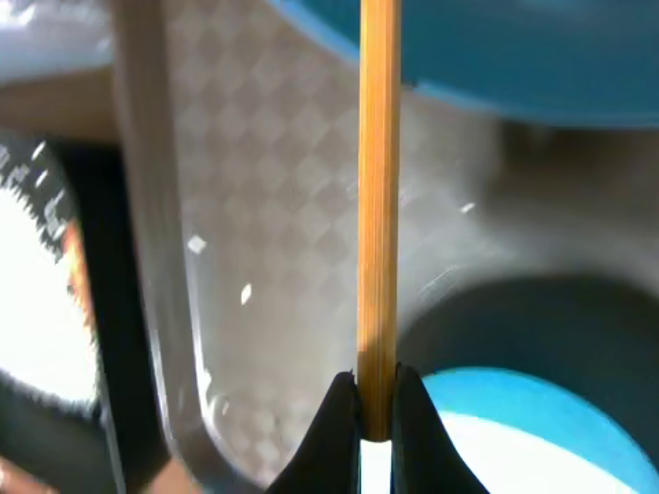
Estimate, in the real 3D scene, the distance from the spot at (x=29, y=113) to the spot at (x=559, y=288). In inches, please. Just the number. 10.2
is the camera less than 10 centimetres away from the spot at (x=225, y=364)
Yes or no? no
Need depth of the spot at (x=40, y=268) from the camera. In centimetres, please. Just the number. 27.1
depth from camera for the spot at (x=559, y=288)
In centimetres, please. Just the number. 12.7
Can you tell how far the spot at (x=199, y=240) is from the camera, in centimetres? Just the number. 19.8
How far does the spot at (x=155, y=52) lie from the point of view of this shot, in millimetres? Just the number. 179
